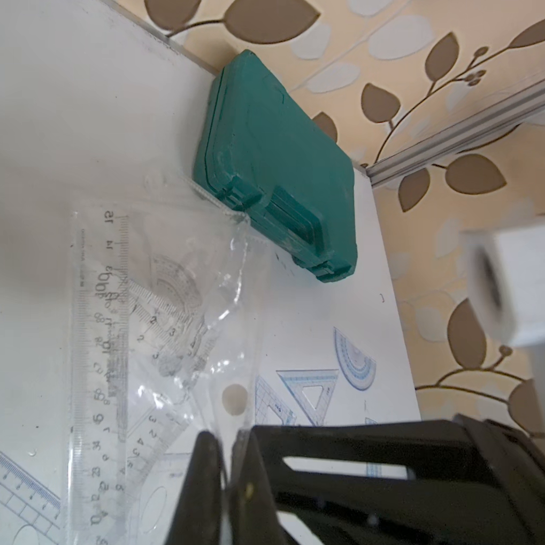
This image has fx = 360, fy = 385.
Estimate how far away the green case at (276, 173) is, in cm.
42.8
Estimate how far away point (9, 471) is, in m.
0.21
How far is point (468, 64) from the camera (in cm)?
53.5
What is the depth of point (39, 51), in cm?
30.3
